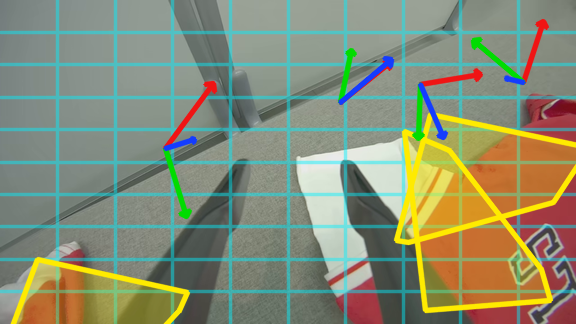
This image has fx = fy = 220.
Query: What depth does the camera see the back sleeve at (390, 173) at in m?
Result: From the viewpoint of this photo, the back sleeve at (390, 173) is 0.232m away.
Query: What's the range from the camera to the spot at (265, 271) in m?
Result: The camera is separated from the spot at (265, 271) by 0.188m.
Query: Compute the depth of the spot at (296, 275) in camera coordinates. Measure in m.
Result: Measured from the camera, the spot at (296, 275) is 0.185m away.
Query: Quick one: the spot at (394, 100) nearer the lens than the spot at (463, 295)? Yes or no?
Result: no
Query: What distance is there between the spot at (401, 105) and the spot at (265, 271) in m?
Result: distance from the spot at (401, 105) to the spot at (265, 271) is roughly 0.269m
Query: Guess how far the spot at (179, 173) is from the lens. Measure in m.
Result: Relative to the camera, the spot at (179, 173) sits at a depth of 0.254m.
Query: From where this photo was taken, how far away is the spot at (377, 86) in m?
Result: The distance from the camera to the spot at (377, 86) is 0.325m.
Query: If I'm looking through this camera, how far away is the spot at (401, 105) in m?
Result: The range from the camera to the spot at (401, 105) is 0.300m.
